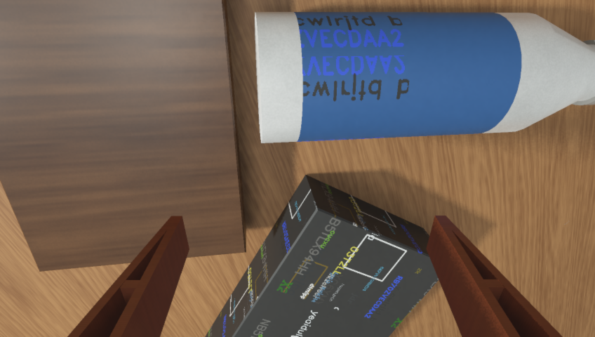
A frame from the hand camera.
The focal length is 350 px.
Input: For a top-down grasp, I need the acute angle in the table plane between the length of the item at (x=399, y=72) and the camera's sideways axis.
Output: 0 degrees
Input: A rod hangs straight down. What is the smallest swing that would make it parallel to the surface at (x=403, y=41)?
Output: 47 degrees
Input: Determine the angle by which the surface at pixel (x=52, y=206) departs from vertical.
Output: 90 degrees
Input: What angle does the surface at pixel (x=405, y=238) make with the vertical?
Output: 0 degrees
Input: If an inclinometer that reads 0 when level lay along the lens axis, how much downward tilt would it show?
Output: 63 degrees
